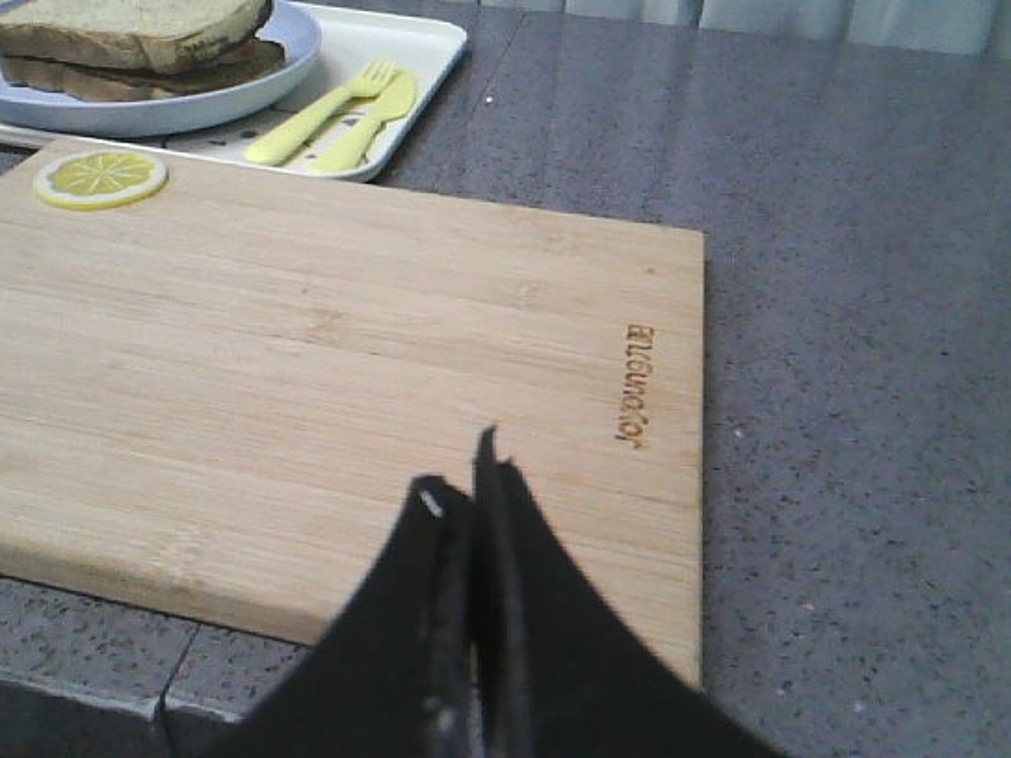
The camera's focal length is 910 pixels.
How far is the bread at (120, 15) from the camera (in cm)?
52.7
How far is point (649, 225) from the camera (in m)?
0.424
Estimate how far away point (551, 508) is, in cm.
27.6
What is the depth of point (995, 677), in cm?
25.4
